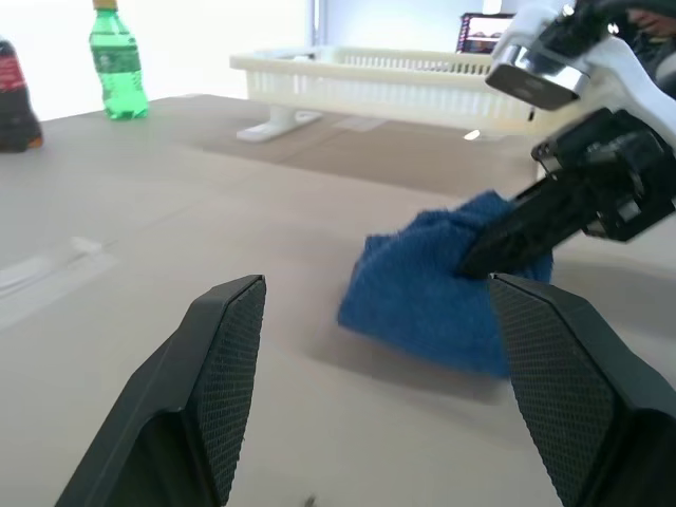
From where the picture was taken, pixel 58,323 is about 207 mm away.
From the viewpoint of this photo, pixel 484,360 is 170 mm away.
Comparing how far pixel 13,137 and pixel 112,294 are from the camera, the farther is pixel 13,137.
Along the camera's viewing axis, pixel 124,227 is 303 mm out.
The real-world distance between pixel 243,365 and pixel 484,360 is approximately 119 mm.
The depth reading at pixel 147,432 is 57 mm.
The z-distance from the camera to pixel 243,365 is 84 mm.
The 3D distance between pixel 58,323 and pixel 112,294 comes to 30 mm.
